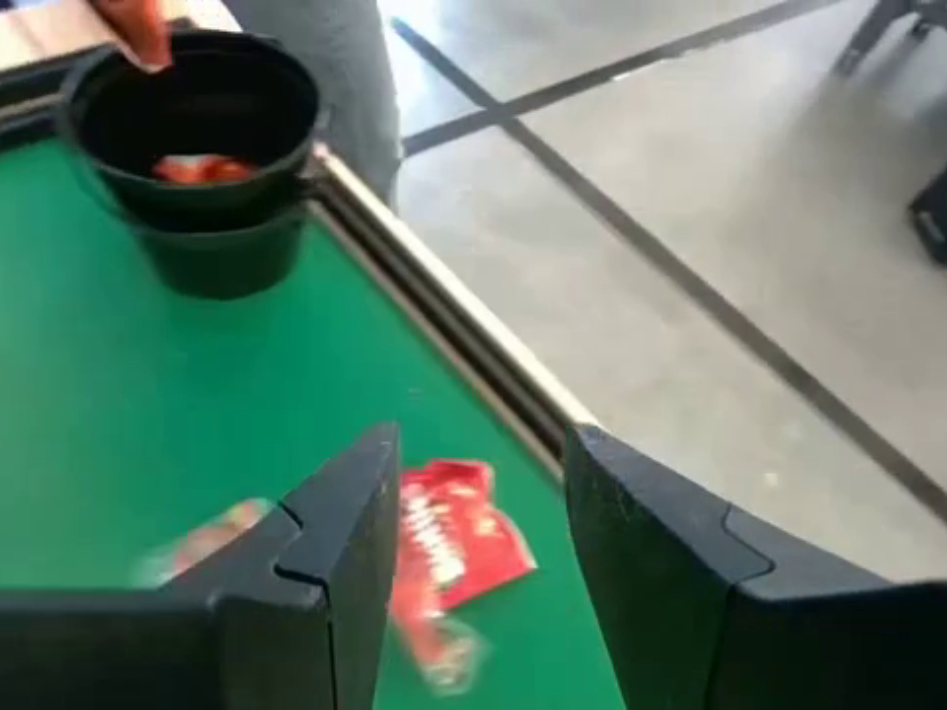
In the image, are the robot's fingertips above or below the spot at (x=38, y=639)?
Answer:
Above.
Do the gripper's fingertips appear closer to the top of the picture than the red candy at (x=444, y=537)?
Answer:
Yes.
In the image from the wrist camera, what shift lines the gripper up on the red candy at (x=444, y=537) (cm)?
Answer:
0.6cm to the left, 16.3cm down.
